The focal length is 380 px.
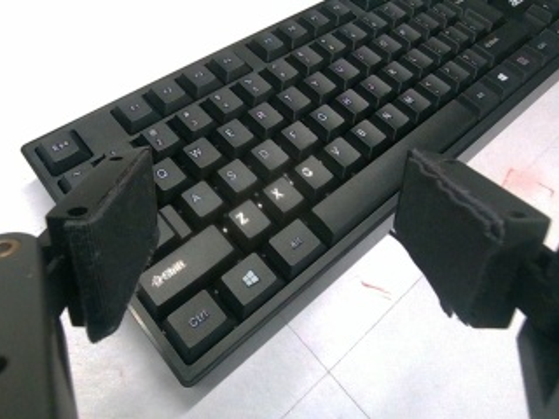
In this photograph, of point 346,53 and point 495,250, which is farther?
point 346,53

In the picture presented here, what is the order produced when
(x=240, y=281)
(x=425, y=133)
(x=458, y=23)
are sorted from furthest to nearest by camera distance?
(x=458, y=23)
(x=425, y=133)
(x=240, y=281)

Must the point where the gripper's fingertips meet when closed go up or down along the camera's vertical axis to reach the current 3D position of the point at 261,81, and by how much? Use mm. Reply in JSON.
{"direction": "up", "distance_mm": 61}

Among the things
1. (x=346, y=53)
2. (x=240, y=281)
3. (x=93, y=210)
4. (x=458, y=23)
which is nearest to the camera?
(x=93, y=210)

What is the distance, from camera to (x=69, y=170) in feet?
0.521

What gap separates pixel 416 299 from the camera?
16.6 cm

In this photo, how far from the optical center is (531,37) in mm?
253

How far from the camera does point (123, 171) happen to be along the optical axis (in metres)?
0.092

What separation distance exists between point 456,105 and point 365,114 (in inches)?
1.99

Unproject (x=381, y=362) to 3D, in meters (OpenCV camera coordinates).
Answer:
(0.039, 0.060, 0.150)

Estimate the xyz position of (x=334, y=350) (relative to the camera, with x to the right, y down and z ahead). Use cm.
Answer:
(2.1, 5.5, 15.0)

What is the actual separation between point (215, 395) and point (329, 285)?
63 millimetres

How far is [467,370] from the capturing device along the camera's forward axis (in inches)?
6.03

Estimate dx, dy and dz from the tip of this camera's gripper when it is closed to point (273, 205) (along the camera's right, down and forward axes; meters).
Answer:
(0.000, 0.003, 0.052)

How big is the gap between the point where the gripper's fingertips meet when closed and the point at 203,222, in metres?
0.053

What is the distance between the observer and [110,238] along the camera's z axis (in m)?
0.081

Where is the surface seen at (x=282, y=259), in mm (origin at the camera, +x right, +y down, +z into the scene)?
(1, 19, 148)

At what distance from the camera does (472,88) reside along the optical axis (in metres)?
0.215

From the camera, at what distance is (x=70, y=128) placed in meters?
0.169

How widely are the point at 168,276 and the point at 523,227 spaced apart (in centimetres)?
10.9

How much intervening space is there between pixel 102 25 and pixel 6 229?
0.494 feet

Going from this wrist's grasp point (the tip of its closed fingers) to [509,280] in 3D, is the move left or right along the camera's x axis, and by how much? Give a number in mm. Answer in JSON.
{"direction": "right", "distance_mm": 50}

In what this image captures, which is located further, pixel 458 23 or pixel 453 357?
pixel 458 23

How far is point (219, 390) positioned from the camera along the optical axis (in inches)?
5.36

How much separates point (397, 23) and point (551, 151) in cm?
11.6

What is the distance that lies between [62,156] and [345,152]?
126 mm
